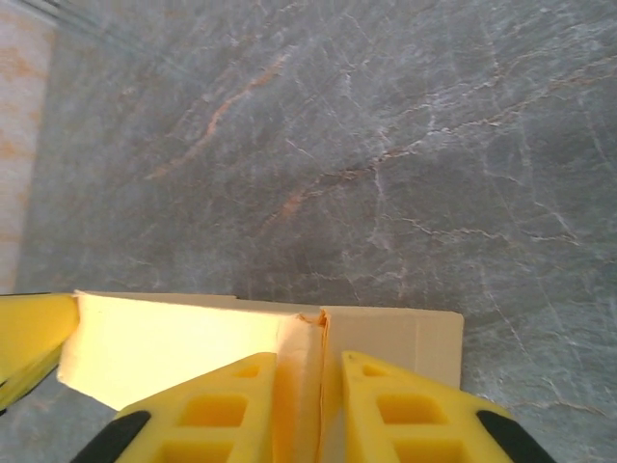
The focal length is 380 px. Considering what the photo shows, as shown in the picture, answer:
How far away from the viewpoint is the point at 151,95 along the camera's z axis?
368mm

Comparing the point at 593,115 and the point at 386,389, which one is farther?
the point at 593,115

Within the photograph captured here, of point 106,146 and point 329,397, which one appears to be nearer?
point 329,397

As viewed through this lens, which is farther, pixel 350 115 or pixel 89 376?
pixel 350 115

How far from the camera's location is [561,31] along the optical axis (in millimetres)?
156

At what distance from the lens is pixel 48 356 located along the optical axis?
171 millimetres

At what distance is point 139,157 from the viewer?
14.47 inches

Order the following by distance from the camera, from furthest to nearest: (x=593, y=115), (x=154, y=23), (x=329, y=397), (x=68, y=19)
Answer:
(x=68, y=19)
(x=154, y=23)
(x=593, y=115)
(x=329, y=397)

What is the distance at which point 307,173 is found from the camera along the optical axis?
23.2cm

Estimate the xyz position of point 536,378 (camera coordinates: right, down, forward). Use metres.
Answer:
(0.087, 0.059, 0.146)

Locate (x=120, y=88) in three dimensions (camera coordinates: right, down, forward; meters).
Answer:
(-0.212, -0.155, 0.415)

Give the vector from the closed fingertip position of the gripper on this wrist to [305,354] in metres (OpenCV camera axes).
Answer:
(-0.002, -0.006, -0.006)

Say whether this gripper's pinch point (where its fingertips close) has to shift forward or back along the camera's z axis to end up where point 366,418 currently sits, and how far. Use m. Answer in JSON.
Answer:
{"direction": "back", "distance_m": 0.031}

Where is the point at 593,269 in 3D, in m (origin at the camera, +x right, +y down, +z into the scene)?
(0.105, 0.015, 0.139)

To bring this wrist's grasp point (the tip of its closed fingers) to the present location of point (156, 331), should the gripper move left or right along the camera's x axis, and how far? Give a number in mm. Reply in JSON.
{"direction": "left", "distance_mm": 56}

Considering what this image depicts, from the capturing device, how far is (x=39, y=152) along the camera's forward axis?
57.0 centimetres

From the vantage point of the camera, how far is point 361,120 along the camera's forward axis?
21.2 cm

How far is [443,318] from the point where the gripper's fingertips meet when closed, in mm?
71

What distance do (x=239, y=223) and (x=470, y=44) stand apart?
0.175 m

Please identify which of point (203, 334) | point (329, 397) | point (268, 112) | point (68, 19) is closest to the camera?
point (329, 397)

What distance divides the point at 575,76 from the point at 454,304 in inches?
4.16

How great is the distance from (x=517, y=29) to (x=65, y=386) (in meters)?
0.510

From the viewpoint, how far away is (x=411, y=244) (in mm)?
185

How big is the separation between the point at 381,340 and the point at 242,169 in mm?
192

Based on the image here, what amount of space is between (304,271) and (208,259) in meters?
0.092

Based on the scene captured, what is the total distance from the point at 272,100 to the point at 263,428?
233mm

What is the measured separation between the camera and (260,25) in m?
0.278
